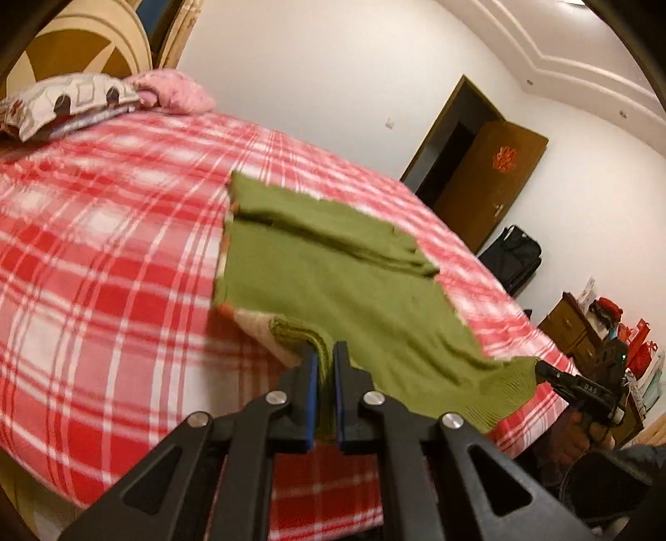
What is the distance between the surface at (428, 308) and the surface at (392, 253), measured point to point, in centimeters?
roughly 13.6 cm
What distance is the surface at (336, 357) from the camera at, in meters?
roughly 0.101 m
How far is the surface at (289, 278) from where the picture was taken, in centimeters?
roughly 27.1 cm
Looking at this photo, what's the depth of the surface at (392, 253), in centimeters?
roughly 46.0 cm
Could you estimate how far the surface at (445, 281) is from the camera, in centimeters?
roughly 52.5 cm
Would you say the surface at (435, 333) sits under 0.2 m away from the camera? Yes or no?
no
